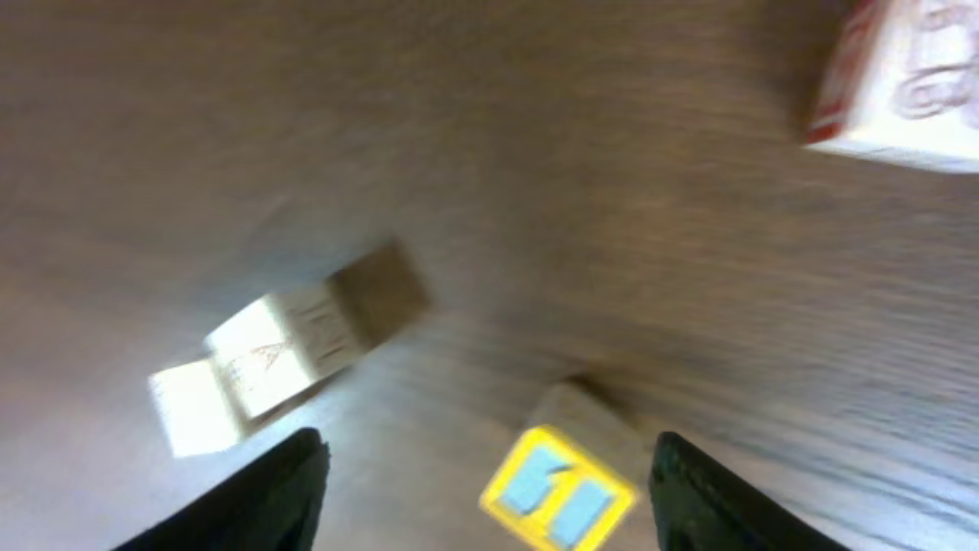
If the hand keeps moving straight where it points, how far until the fingertips are level with the yellow block? Answer in a sentence.
Answer: Ignoring sideways offset, the yellow block is ahead of the fingertips along the tool axis by 18 mm.
Looking at this frame, should the TCP go left to align with the yellow block? Yes or no?
Answer: No.
quick one: wrist camera frame, up or down for the fingers to point at the yellow block
Answer in a sentence.
Answer: In the gripper's camera frame, the direction toward the yellow block is down.
